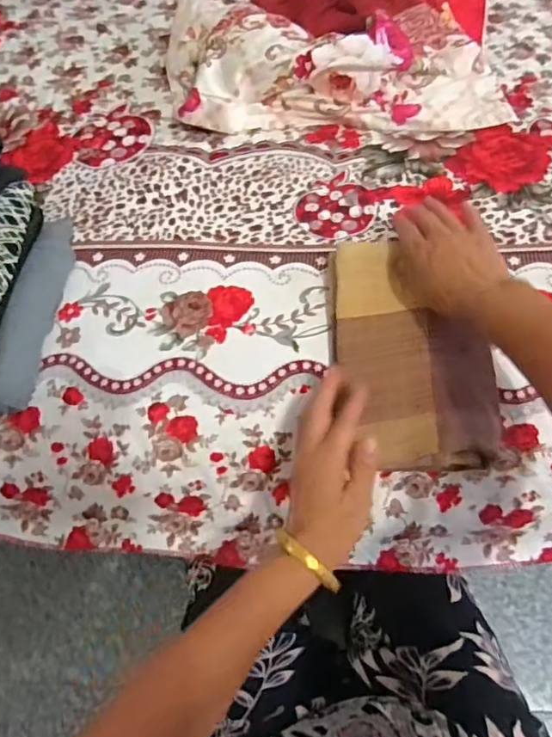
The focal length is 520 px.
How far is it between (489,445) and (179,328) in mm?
295

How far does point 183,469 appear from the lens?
46.9cm

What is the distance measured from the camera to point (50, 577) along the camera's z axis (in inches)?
34.69

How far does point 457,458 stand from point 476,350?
0.342 ft

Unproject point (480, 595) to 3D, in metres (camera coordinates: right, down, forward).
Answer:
(0.316, 0.350, 0.829)

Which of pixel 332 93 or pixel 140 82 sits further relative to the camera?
pixel 140 82

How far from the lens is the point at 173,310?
513 millimetres

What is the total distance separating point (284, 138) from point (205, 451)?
395 millimetres

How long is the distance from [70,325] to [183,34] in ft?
1.388

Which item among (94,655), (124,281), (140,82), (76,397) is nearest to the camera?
(76,397)

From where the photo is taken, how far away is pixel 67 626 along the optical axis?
0.855m

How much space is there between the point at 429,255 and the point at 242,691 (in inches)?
15.70

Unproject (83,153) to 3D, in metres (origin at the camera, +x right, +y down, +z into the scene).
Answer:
(-0.238, -0.267, 0.627)

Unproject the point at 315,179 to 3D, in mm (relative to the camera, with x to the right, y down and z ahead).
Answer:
(45, -219, 586)

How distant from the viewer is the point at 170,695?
331 millimetres

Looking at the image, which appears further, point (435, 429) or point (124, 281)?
point (124, 281)

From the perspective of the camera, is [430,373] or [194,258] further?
[194,258]

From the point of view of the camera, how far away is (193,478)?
1.545ft

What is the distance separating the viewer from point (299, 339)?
48.8cm

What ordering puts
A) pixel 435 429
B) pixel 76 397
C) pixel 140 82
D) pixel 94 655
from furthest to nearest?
1. pixel 94 655
2. pixel 140 82
3. pixel 76 397
4. pixel 435 429

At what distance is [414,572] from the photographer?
472mm

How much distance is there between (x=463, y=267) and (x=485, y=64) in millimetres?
405

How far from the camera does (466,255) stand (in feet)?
1.436
